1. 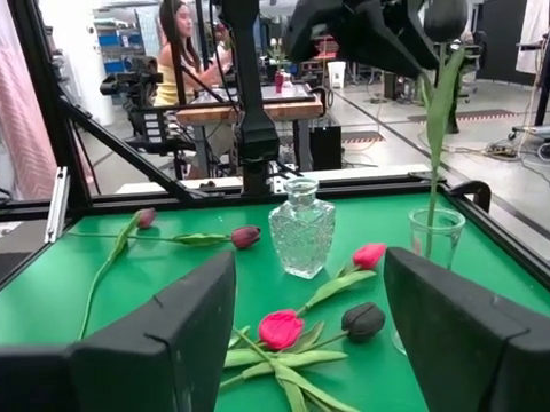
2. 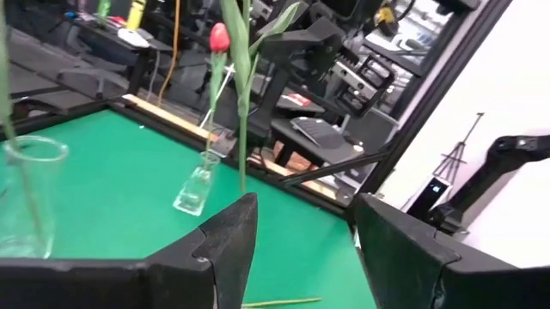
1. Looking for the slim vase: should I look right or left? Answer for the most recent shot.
left
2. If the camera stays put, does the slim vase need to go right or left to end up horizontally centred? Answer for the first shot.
left
